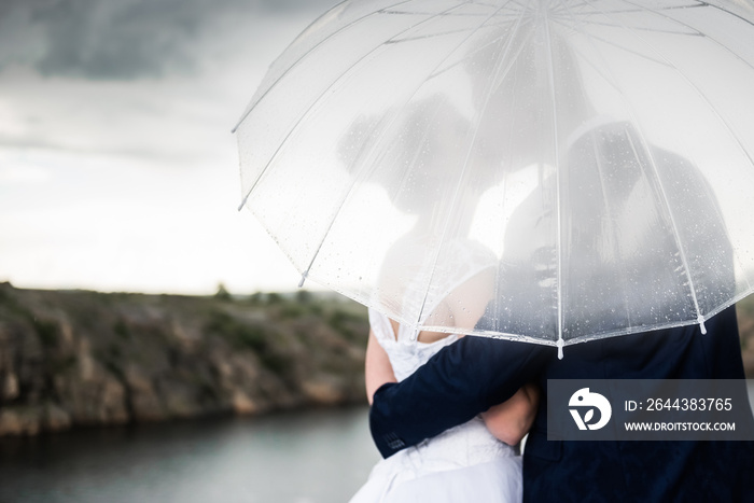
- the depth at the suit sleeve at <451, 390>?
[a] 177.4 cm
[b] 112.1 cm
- [a]
